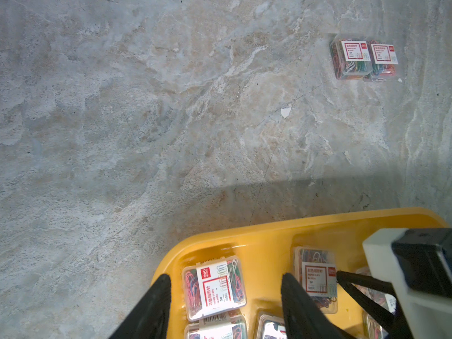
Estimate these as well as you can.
Which side should the yellow tray at [261, 244] be moved toward, right or left in this photo, to come in line with the gripper? -> left
Does the straight-line distance between the gripper's fingertips and the red label at [205, 272] exceed 0.08 metres? -> yes
i'm wondering: would 0.24 metres forward take the fingertips past the yellow tray at [261, 244]? -> yes
